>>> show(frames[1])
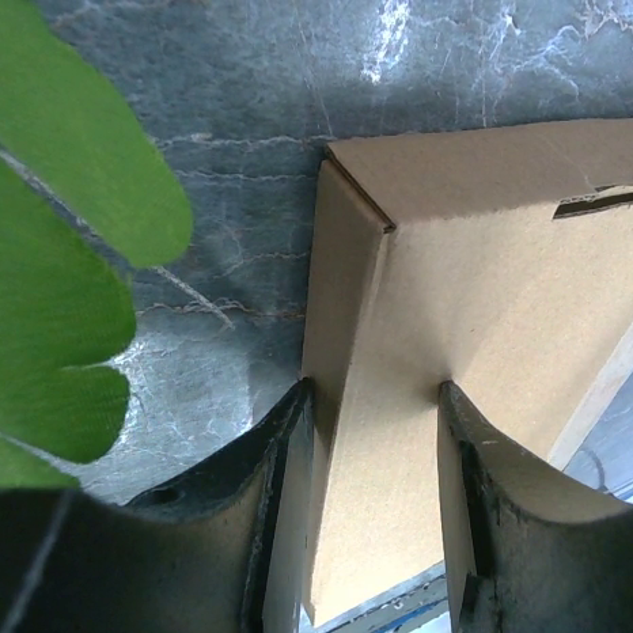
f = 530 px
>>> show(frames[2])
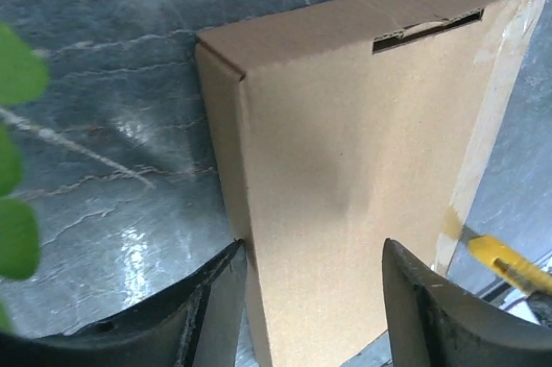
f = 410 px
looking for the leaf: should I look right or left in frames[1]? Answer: Left.
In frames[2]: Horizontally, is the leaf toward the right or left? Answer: Left.
